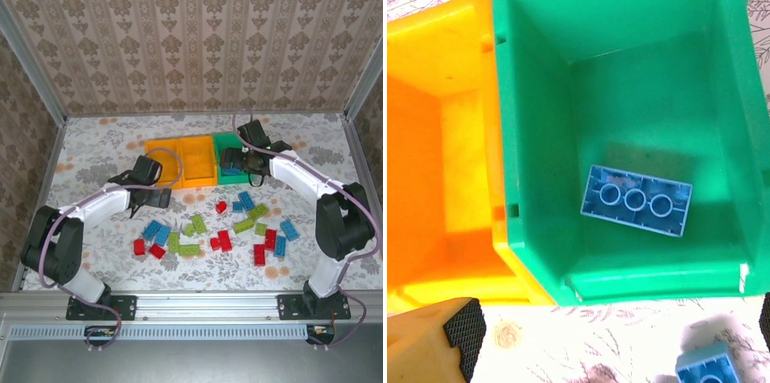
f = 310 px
Query: The green bin at x=536, y=119 closer than 80 millimeters to the fingertips?
A: Yes
B: No
Result: B
